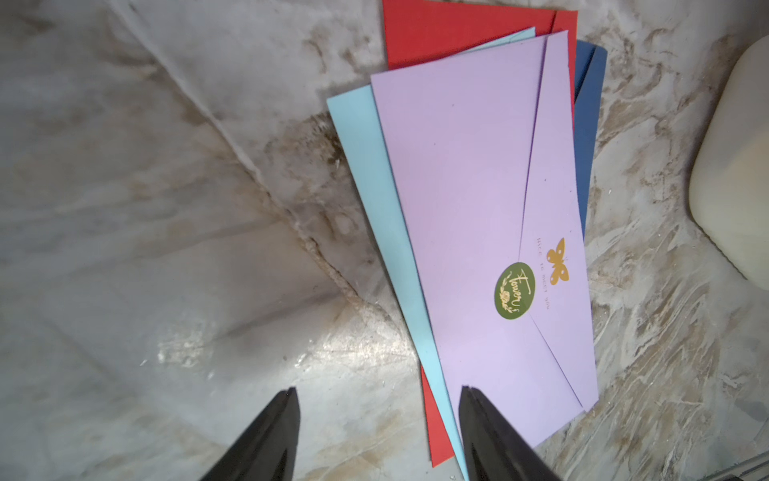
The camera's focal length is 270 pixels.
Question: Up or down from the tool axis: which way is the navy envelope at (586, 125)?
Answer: Up.

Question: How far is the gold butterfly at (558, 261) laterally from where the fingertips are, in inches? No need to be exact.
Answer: Right by 4 in.

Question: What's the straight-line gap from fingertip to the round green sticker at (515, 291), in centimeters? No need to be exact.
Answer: ~11 cm.

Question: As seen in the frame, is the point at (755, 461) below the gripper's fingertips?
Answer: Yes.

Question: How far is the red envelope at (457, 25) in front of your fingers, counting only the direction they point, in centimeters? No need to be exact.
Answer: ~9 cm.

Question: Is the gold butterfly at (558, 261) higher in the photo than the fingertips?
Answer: Yes.

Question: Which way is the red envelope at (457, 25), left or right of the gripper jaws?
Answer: Right.

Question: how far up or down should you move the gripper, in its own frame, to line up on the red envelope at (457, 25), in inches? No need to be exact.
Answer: Up by 5 in.

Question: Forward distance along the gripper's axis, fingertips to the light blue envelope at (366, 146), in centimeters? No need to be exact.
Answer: ~6 cm.

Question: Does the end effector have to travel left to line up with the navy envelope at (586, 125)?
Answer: No.

